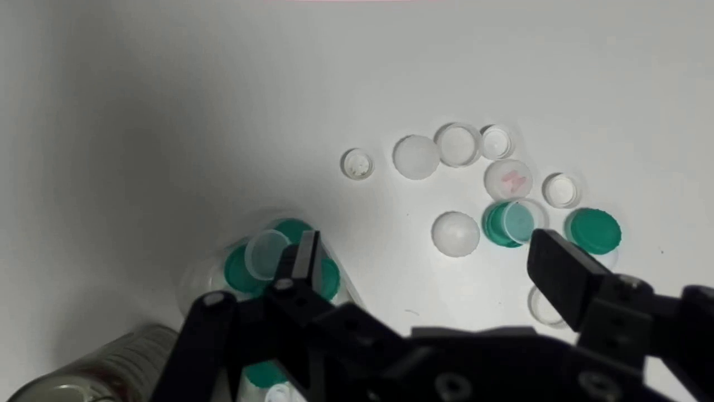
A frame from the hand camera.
Splitting the image with a vertical line between the teal cap near (595, 230) and the white cap near (455, 233), is the white cap near (455, 233) in the right or left part?
left
Knock the white cap near (455, 233) into the teal cap near (595, 230): which way does the teal cap near (595, 230) go on camera, right or left?
right
